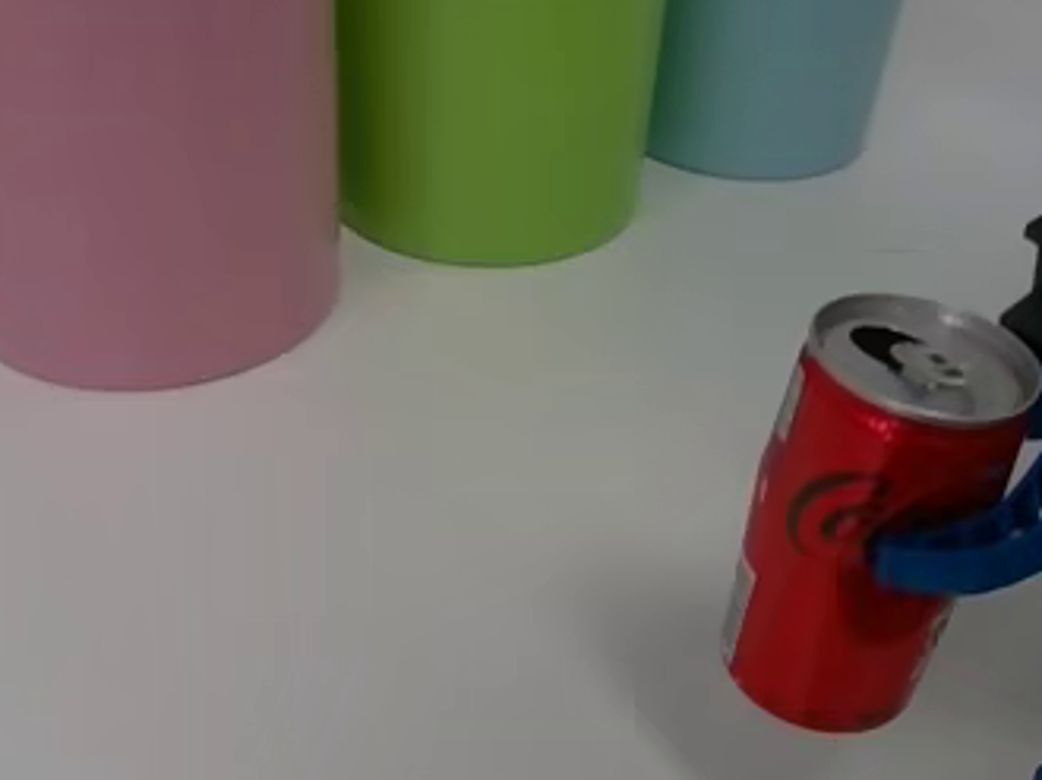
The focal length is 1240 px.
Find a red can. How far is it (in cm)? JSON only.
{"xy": [876, 415], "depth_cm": 24.3}
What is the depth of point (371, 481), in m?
0.410
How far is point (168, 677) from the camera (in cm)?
33.5
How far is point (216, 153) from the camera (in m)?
0.396
